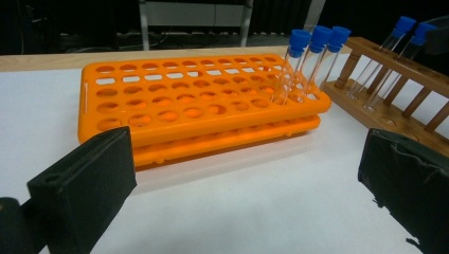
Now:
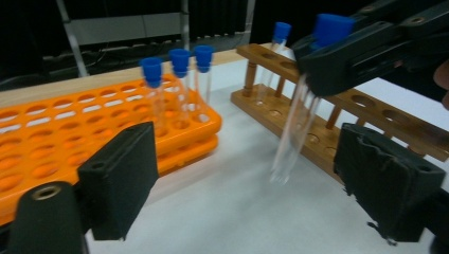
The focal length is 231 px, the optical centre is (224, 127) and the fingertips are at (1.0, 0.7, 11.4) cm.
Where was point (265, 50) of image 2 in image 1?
[372, 44]
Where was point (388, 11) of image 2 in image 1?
out of view
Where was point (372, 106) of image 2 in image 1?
out of view
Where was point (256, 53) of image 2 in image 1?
[367, 45]
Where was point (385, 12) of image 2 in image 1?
out of view
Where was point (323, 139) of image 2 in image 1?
[423, 140]
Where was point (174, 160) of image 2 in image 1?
[282, 130]
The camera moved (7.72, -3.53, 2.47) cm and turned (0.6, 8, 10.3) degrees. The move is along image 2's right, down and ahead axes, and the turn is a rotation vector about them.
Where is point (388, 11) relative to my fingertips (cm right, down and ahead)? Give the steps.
Match in image 1: out of view, so can't triangulate
Estimated depth ≈ 13.1 cm
Right of the camera ≈ 9.4 cm
Down from the camera ≈ -6.7 cm
Offset = (right, down, depth) − fingertips = (9.4, -6.7, 13.1) − (1.0, 0.7, 11.4) = (8.4, -7.4, 1.7) cm
Would the fingertips close on that exact spot? no
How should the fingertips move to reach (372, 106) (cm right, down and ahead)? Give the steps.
Match in image 1: out of view, so can't triangulate
Estimated depth ≈ 21.7 cm
Right of the camera = (x − centre x) × depth ÷ focal length = (372 − 224) × 21.7 ÷ 231 = 13.9 cm
Down from the camera = (y − centre y) × depth ÷ focal length = (106 − 127) × 21.7 ÷ 231 = -2.0 cm
Offset = (right, down, depth) − fingertips = (13.9, -2.0, 21.7) − (1.0, 0.7, 11.4) = (12.9, -2.7, 10.3) cm
Would the fingertips close on that exact spot? no
